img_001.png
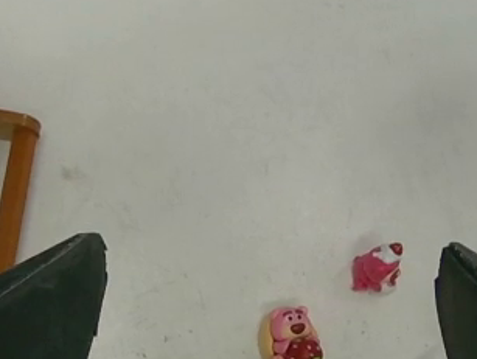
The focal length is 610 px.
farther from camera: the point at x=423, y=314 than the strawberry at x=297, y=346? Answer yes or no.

yes

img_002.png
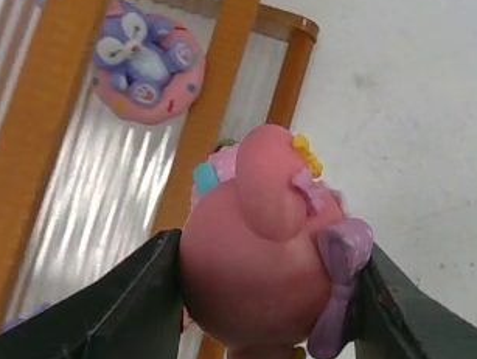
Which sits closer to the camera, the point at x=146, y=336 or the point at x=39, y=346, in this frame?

the point at x=39, y=346

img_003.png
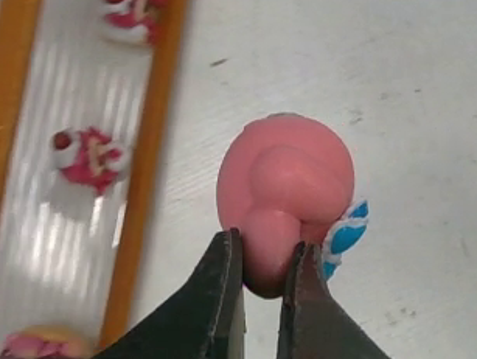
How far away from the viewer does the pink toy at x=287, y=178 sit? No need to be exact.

6 inches

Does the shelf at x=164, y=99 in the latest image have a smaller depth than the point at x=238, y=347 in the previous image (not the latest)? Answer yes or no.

no

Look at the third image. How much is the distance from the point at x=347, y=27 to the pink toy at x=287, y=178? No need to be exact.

14 inches

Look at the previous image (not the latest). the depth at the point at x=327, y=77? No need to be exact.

20 inches

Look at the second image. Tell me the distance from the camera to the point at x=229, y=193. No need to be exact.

5 inches

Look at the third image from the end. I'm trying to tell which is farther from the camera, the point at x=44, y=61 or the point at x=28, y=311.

the point at x=44, y=61

